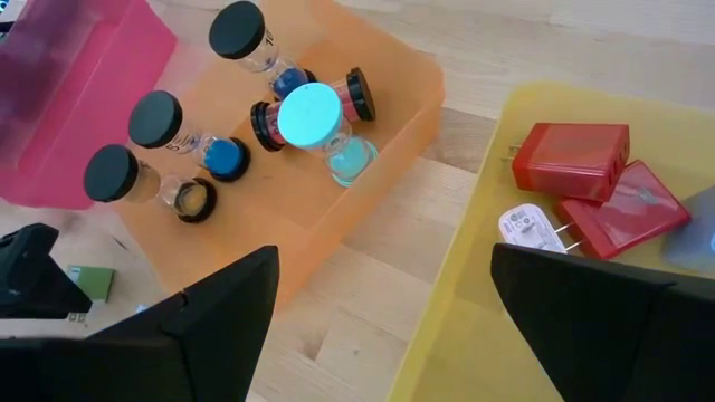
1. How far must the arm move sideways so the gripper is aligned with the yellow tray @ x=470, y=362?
Right: 70 millimeters
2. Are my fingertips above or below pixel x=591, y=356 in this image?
Above
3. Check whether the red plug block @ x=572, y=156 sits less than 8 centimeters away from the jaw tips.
No
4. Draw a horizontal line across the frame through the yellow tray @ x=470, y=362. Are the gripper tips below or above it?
Above
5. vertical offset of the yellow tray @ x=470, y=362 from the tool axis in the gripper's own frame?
Down: 140 millimeters
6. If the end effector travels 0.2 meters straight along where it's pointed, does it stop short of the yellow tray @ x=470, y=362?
No
